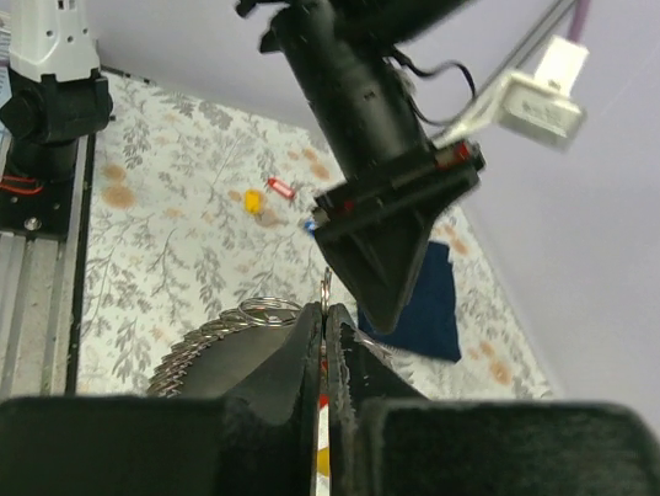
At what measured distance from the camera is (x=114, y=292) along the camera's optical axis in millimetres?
514

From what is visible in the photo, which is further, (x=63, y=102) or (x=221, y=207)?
(x=221, y=207)

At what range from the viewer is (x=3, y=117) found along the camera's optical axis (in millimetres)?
477

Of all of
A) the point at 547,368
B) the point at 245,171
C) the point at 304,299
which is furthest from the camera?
the point at 547,368

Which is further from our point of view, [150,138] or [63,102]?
[150,138]

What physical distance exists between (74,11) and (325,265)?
426 millimetres

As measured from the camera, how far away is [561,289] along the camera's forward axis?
82.9 centimetres

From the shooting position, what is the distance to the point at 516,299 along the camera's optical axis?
2.944 ft

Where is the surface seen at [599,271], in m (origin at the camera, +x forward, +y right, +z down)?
(0.776, 0.437, 0.038)

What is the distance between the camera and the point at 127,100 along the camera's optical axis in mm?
710

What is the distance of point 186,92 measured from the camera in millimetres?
858

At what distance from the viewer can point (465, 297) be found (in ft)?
2.725

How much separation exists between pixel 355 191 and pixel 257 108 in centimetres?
70.3

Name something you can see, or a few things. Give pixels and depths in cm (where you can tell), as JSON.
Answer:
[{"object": "red key", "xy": [283, 187], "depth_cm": 75.9}, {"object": "keyring", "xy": [261, 313]}, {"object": "yellow key", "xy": [251, 202], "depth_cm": 70.0}]

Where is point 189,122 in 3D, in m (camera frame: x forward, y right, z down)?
(0.750, -0.219, -0.195)

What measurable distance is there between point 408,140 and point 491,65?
80.4 cm

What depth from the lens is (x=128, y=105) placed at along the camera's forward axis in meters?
0.704

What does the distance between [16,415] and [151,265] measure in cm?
55.6
